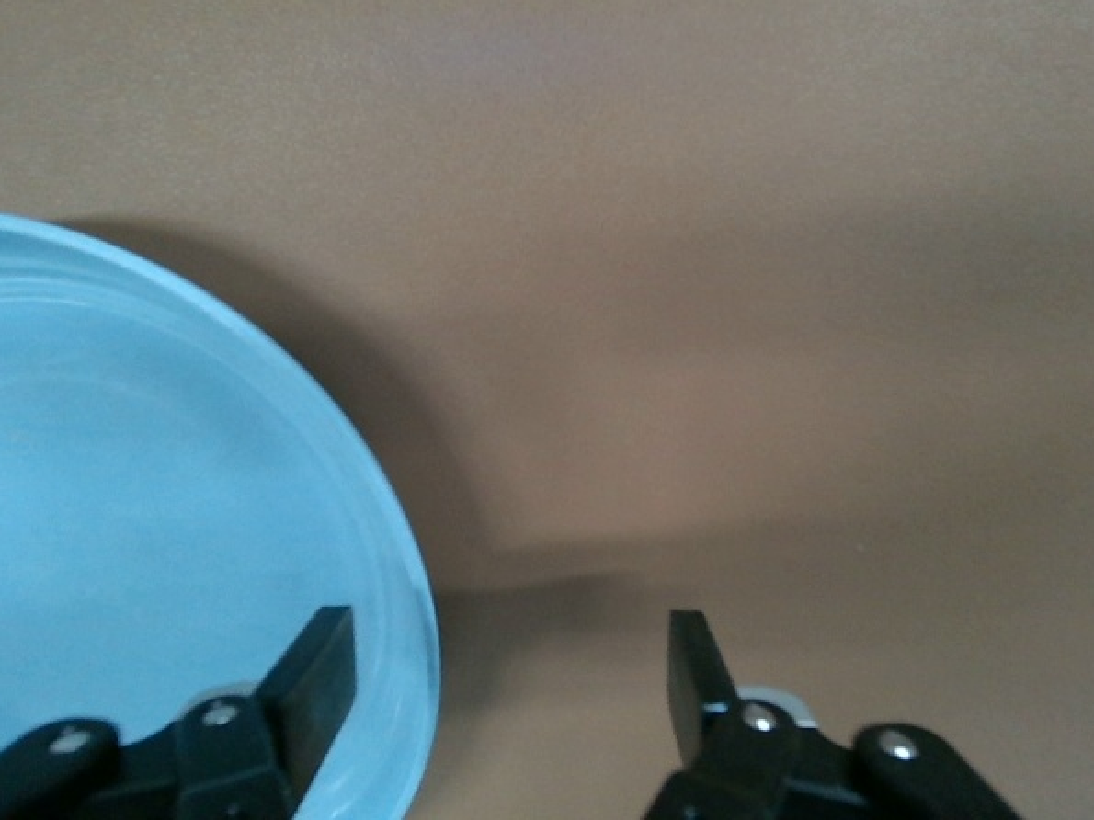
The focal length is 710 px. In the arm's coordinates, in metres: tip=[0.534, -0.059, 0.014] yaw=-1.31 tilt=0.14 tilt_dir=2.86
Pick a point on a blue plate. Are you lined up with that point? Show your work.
Blue plate: pixel (157, 526)
Where the gripper would land: (526, 594)
Offset right in the image: about -0.093 m
Offset up in the image: about 0.020 m
Image right, in the arm's axes = (cos(yaw), sin(yaw)) = (cos(-1.31), sin(-1.31)) = (0.258, -0.966)
Image up, in the arm's axes = (-sin(yaw), cos(yaw)) = (0.966, 0.258)
Move = offset right * image right + offset up * image up = -0.093 * (0.258, -0.966) + 0.020 * (0.966, 0.258) = (-0.005, 0.095) m
Target = tip + move = (0.534, -0.059) + (-0.005, 0.095) = (0.529, 0.036) m
Distance to move = sqrt((-0.005)^2 + 0.095^2) = 0.095 m
Lined up (within 0.02 m)? 0.095 >= 0.02, so no
